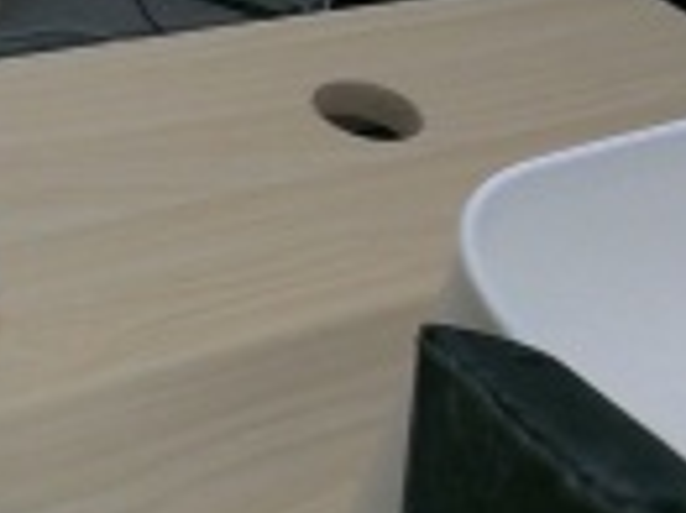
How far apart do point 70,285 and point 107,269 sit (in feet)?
0.055

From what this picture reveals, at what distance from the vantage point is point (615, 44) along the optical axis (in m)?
0.654

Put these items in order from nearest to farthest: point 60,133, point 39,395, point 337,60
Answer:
point 39,395 → point 60,133 → point 337,60

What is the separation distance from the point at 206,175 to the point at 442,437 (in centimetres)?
36.8

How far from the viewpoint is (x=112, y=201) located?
426 mm

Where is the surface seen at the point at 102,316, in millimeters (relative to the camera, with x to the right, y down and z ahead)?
(-80, 20, 373)

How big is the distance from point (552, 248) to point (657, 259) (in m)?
0.035

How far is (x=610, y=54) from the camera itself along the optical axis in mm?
640

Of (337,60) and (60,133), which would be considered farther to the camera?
(337,60)

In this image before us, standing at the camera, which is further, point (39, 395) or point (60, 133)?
point (60, 133)

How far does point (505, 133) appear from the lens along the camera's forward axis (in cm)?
54.3

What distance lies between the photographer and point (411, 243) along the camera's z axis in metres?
0.455

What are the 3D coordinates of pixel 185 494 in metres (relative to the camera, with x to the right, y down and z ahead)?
(-0.045, 0.069, 0.323)

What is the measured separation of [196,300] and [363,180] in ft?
0.379

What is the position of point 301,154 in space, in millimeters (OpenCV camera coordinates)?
(-19, -42, 487)

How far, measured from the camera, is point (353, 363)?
390mm

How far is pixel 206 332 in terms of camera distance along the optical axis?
0.381 m

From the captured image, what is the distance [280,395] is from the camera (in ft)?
1.206

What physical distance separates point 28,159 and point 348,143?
142mm

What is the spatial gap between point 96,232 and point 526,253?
222 millimetres

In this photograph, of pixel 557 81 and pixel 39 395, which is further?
pixel 557 81

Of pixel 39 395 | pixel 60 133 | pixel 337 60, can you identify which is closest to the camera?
pixel 39 395

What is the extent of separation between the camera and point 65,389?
0.342m
